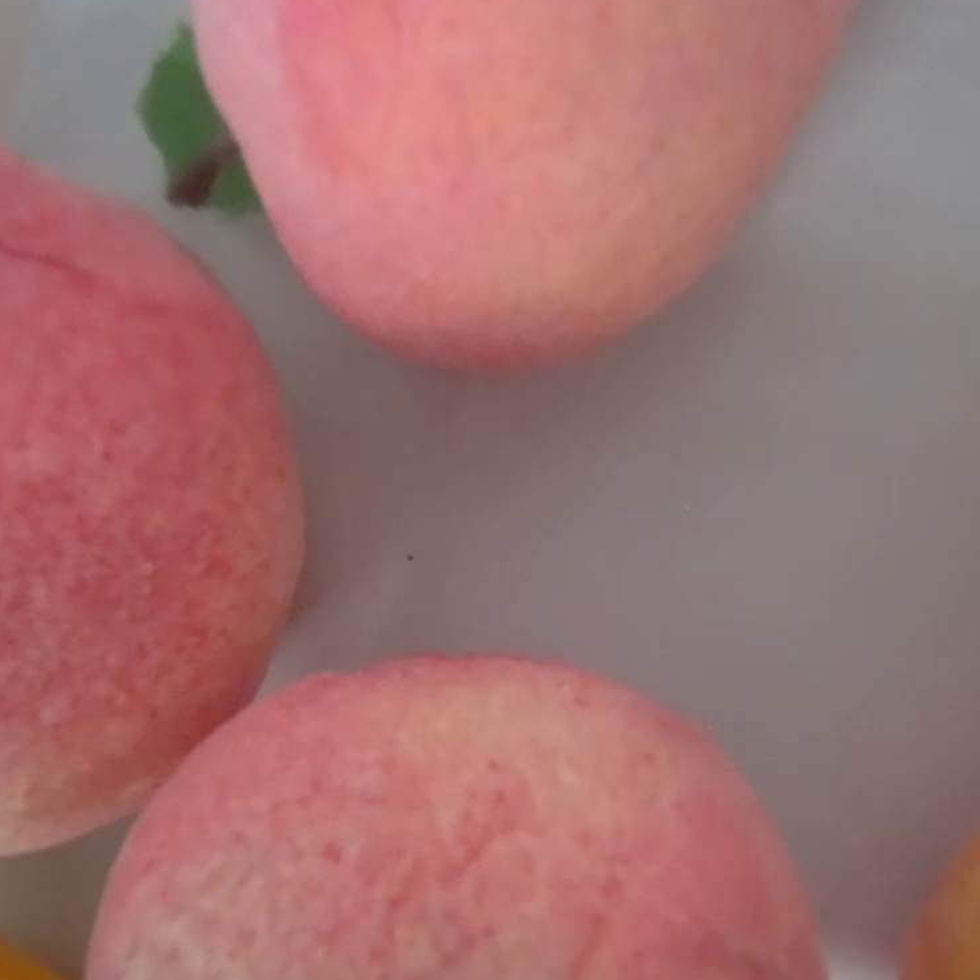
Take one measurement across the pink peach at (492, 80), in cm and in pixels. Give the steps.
Physical size ~ 5.8 cm
Edges: (208, 80), (823, 80)
Size in pixels = 823 - 208 = 615 px
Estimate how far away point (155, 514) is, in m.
0.085
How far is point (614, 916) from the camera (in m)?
0.066
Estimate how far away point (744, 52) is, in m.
0.080
